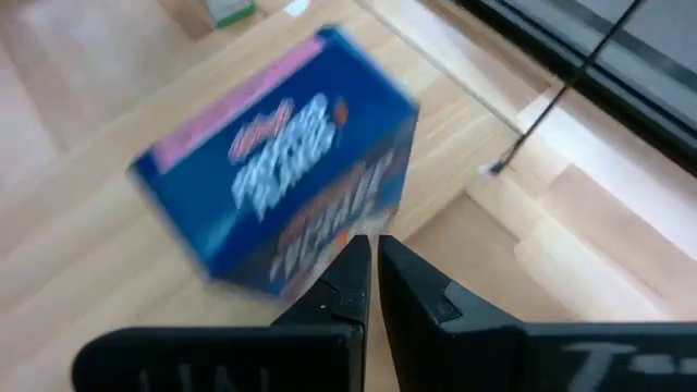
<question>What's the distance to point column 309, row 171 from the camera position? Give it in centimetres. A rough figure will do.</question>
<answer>10 centimetres</answer>
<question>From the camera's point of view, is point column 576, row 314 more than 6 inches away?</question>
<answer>yes</answer>
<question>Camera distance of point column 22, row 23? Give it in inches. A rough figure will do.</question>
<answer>14 inches</answer>
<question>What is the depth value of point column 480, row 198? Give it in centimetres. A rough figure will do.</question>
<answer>26 centimetres</answer>
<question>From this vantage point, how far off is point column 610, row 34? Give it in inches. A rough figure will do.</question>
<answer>6 inches</answer>
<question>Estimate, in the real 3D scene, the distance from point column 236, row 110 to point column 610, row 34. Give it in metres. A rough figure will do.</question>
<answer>0.15 metres</answer>
